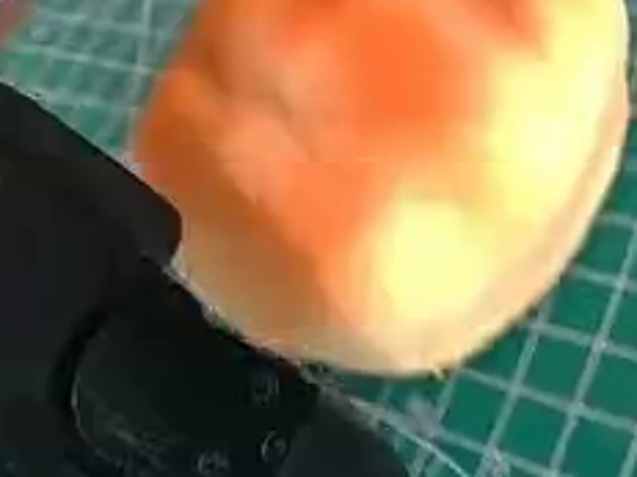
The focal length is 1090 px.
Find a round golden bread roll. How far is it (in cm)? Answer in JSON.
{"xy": [406, 117], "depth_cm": 13.8}
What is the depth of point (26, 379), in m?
0.086
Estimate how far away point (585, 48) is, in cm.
14.6
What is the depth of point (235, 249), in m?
0.144
